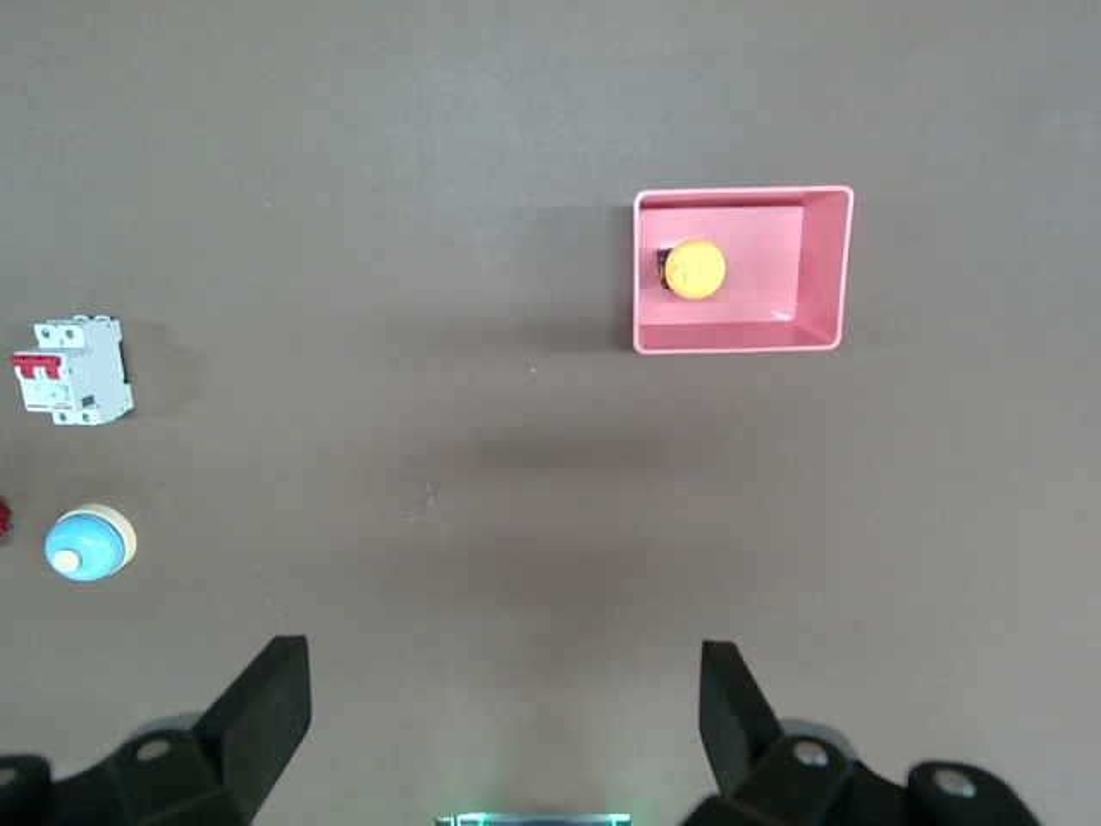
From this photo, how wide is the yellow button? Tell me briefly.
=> Edge to edge, the yellow button spans 39mm.
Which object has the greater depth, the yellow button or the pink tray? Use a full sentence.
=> Measured from the camera, the farther of the yellow button and the pink tray is the pink tray.
